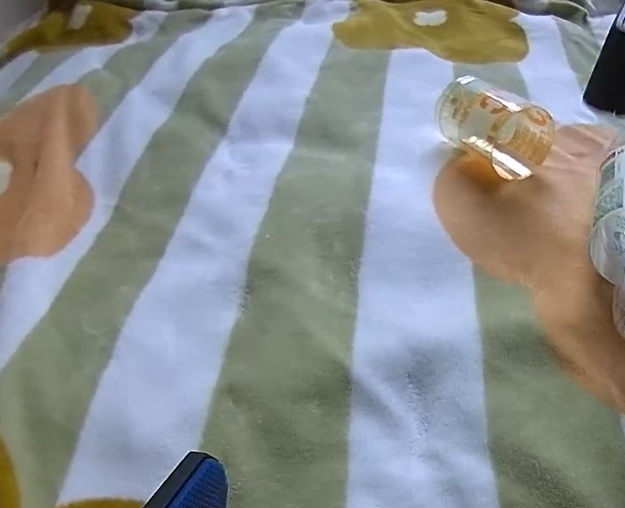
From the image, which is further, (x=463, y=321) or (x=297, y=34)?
(x=297, y=34)

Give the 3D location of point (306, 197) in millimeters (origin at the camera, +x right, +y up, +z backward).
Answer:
(-5, 38, -335)

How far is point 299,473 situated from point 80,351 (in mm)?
148

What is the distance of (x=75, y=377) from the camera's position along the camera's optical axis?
0.254 metres

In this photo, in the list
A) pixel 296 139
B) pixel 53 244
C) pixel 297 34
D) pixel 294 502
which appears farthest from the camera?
pixel 297 34

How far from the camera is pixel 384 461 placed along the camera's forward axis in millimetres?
212

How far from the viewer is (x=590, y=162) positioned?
35.0 centimetres

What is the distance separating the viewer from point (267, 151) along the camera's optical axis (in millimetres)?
379

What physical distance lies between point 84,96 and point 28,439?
14.65 inches

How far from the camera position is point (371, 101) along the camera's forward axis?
1.425ft

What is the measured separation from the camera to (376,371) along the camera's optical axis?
245mm

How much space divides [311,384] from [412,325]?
0.210 feet

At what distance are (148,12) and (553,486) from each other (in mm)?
787

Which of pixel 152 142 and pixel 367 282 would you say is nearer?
pixel 367 282

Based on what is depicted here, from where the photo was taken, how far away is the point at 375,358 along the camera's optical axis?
0.824 feet

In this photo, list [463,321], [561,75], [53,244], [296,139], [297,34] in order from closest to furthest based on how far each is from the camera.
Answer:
[463,321] → [53,244] → [296,139] → [561,75] → [297,34]

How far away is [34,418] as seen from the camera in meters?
0.237

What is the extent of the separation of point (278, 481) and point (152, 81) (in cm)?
44.7

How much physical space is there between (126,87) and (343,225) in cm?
33.8

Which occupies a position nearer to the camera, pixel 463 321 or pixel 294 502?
pixel 294 502

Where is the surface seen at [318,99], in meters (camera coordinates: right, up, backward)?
(0.001, 0.141, -0.443)

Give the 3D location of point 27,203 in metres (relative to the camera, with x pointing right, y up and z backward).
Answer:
(-0.230, 0.048, -0.350)

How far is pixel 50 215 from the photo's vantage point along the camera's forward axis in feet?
1.115
